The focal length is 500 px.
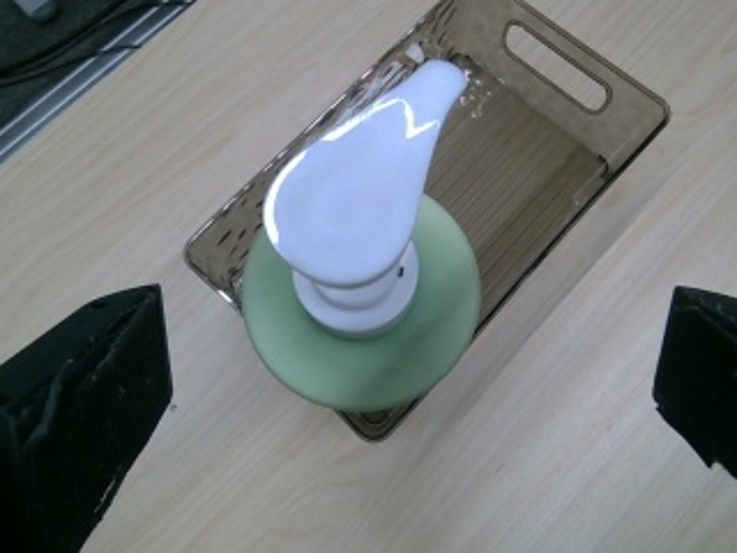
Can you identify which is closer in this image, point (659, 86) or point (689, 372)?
point (689, 372)

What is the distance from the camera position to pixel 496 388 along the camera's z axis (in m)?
0.336

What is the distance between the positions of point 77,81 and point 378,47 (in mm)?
987

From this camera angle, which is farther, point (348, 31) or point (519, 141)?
point (348, 31)

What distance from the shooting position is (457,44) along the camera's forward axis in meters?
0.377

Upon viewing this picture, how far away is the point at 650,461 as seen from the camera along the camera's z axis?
322mm

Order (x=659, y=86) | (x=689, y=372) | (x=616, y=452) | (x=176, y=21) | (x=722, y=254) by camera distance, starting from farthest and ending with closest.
1. (x=176, y=21)
2. (x=659, y=86)
3. (x=722, y=254)
4. (x=616, y=452)
5. (x=689, y=372)

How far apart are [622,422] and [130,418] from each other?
332mm

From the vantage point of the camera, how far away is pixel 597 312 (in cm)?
34.4

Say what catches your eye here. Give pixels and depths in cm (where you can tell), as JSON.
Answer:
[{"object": "bottle", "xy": [362, 346]}, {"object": "bin", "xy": [634, 127], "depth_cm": 32.1}]

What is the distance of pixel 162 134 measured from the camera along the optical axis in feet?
1.267

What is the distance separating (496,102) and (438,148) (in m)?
0.058

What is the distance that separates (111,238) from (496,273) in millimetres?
282

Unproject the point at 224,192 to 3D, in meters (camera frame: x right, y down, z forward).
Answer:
(-0.108, -0.063, 0.374)

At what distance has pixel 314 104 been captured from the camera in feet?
1.269

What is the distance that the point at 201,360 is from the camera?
347 mm

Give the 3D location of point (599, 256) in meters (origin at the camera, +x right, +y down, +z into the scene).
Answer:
(0.163, -0.014, 0.352)

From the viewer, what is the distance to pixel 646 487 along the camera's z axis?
318 mm
